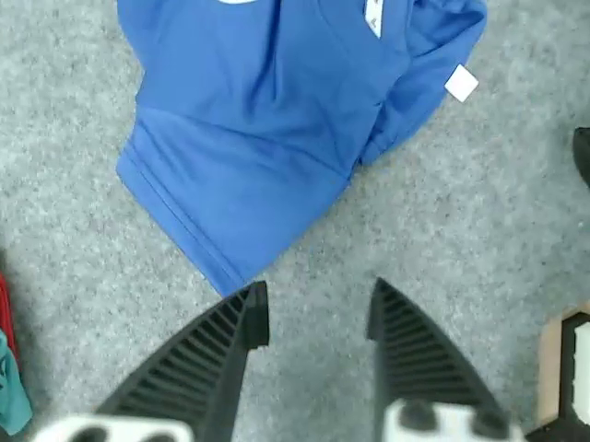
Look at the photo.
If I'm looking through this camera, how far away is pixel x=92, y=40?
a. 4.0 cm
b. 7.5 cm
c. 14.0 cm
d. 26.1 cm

d.

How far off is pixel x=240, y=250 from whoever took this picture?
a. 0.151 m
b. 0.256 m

b.

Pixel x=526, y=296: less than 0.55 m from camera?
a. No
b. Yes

b.

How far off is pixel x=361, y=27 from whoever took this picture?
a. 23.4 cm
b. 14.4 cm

a.

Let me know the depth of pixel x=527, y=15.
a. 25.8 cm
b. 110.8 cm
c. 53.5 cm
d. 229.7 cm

a.

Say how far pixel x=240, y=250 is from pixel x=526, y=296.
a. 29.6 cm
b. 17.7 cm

b.

